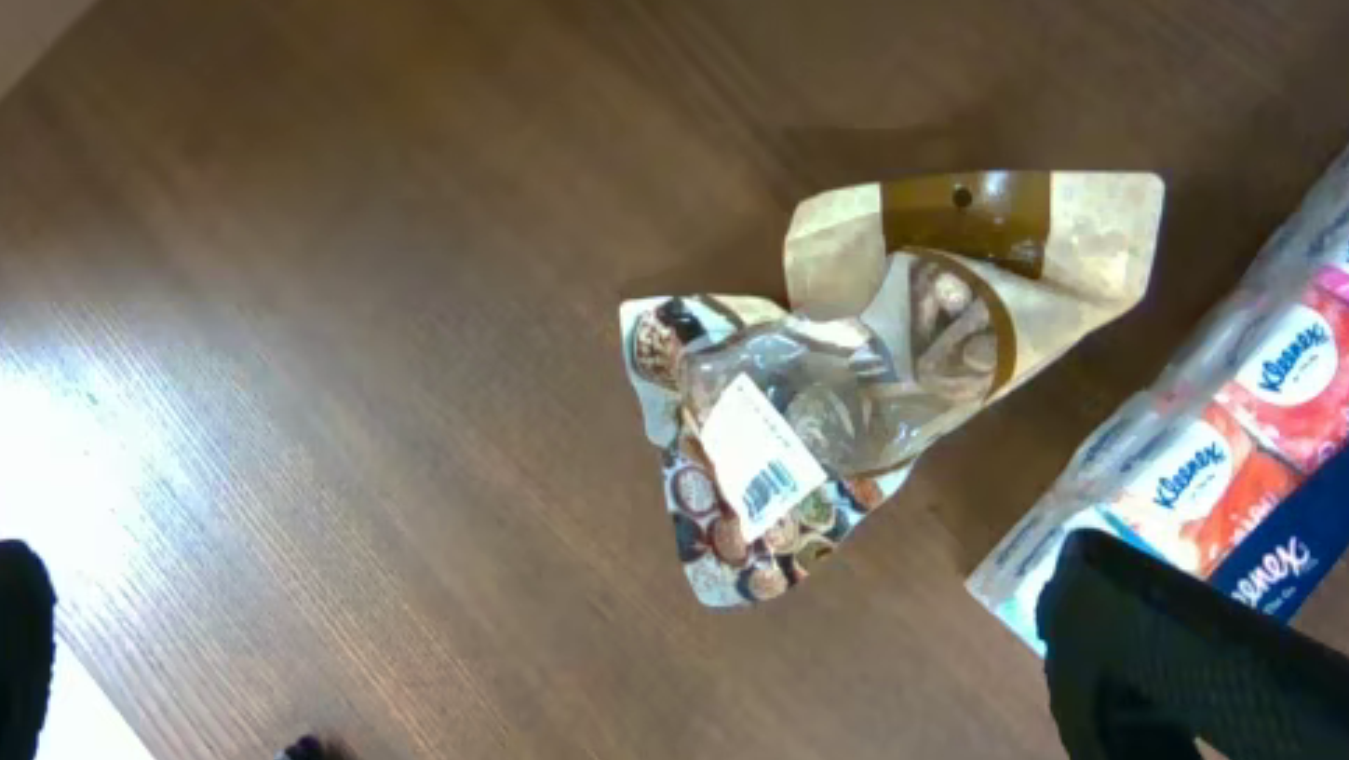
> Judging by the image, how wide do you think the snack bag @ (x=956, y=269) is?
About 10.6 cm, judging by the image.
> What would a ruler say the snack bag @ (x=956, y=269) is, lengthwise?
I'd say 20.6 cm.
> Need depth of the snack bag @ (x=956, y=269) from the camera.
About 35.1 cm from the camera.
